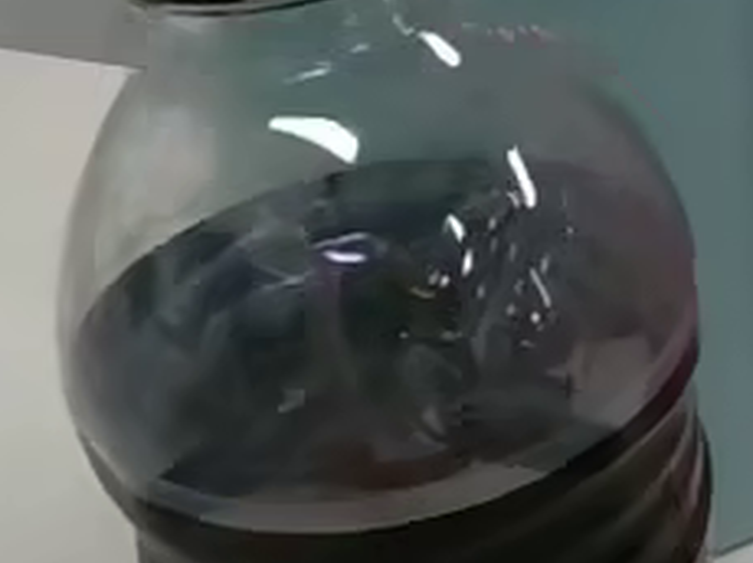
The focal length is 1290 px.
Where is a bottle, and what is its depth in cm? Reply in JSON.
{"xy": [387, 374], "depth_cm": 11.1}
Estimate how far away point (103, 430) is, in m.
0.124
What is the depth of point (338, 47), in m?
0.111
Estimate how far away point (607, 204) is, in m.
0.122
